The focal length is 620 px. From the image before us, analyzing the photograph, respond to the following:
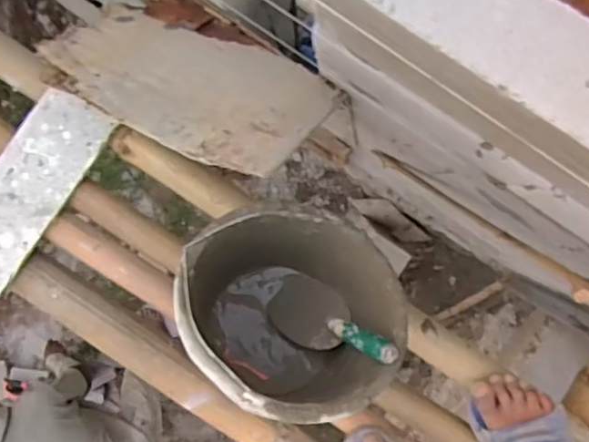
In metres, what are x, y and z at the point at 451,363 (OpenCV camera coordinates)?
(0.233, 0.210, 0.922)

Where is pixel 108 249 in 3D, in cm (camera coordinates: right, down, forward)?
(-27.9, 4.2, 93.6)

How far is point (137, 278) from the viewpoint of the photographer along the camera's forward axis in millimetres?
934

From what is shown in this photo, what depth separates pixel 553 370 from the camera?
8.615 ft

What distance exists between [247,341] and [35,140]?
43.5 centimetres

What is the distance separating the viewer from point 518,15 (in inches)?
17.10

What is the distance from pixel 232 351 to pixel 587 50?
652 mm

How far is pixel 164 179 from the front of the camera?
97.0cm

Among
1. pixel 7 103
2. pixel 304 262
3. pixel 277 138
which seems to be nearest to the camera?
pixel 277 138

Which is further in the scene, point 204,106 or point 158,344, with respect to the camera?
point 158,344

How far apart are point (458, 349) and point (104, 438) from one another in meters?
1.886

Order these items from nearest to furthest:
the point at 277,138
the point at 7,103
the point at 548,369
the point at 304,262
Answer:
the point at 277,138 → the point at 304,262 → the point at 7,103 → the point at 548,369

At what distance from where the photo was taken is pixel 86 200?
3.091ft

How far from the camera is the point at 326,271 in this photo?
34.63 inches

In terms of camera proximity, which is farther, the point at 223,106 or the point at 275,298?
the point at 275,298

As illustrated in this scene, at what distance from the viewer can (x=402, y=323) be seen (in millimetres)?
779

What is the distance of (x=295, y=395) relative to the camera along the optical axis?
0.917 meters

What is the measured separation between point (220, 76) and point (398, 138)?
386 millimetres

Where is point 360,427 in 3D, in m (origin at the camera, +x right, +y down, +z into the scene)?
(0.099, 0.313, 0.945)

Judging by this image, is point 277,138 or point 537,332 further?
point 537,332

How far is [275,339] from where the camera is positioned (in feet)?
3.074

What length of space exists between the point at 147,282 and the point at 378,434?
0.411m

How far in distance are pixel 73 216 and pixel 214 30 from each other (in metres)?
0.356
